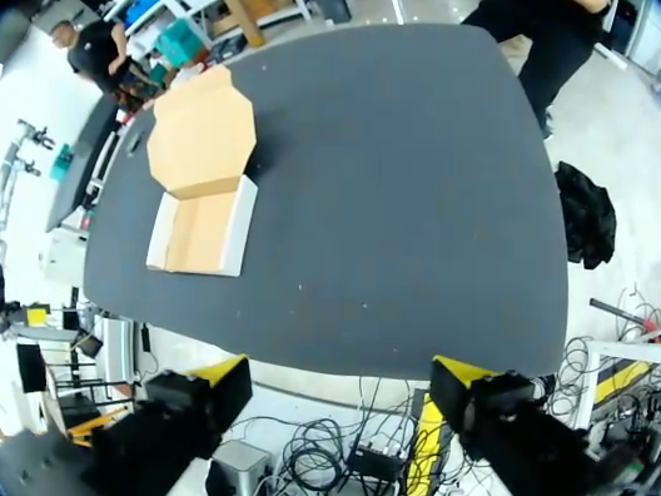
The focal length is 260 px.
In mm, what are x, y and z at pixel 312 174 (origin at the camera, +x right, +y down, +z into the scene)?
(-26, -105, 368)

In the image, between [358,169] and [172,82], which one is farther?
[172,82]

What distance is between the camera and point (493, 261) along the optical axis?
0.867 ft

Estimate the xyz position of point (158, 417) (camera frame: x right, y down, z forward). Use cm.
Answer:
(-5.0, 4.7, 5.1)

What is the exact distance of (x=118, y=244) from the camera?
1.693ft

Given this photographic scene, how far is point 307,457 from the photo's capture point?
0.81 meters

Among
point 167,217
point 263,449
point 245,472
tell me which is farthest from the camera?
point 263,449

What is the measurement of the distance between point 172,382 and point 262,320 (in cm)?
27.6

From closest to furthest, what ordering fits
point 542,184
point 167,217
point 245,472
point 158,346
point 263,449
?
point 542,184, point 167,217, point 245,472, point 263,449, point 158,346

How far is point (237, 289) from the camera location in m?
0.36

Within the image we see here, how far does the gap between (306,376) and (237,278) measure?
2.663 feet

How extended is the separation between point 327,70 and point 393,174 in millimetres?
285

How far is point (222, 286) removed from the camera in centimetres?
36.8

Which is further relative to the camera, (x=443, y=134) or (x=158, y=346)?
(x=158, y=346)

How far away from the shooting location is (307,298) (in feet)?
1.06

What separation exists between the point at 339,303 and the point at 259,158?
10.72 inches

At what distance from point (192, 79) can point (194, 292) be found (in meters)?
0.35

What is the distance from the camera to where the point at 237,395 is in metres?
0.09

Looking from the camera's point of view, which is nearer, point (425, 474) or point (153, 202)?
point (153, 202)

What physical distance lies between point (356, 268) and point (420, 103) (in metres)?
0.28

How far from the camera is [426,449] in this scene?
2.487 ft

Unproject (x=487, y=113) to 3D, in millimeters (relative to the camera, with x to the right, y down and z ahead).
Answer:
(238, -210, 312)

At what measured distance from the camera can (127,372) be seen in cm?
126.9
